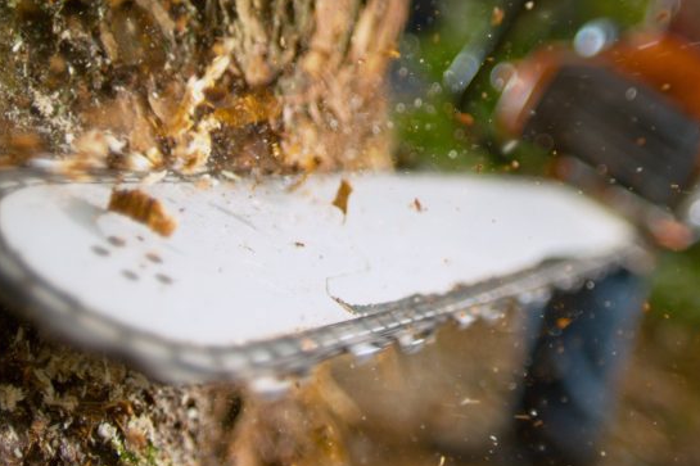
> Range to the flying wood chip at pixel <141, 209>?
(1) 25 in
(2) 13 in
(2) 13 in
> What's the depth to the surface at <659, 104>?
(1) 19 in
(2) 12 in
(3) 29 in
(1) 19 in
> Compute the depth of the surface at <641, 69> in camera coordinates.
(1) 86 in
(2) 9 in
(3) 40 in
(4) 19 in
(4) 19 in
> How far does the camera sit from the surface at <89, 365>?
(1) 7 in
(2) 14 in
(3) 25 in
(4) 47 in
(2) 14 in
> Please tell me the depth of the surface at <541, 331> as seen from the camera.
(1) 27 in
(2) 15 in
(1) 27 in
